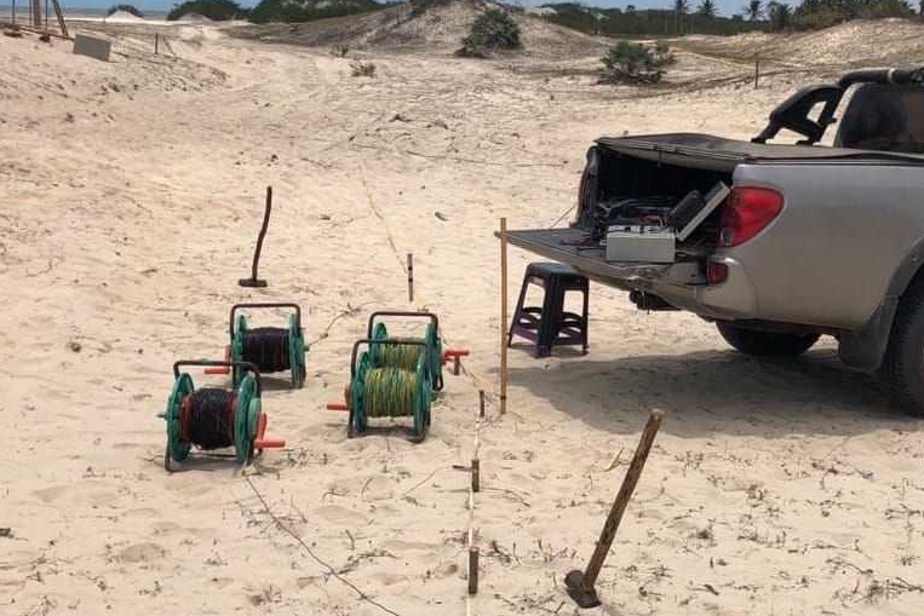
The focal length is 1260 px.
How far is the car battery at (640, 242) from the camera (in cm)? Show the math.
Endpoints: (603, 243), (676, 245)
Actual size ≈ 36.5 cm
Size in the image = sqrt((676 - 603)^2 + (245 - 243)^2) = 73 px
Depth = focal length * actual size / size in the image = 1260 * 36.5 / 73 = 630.0 cm
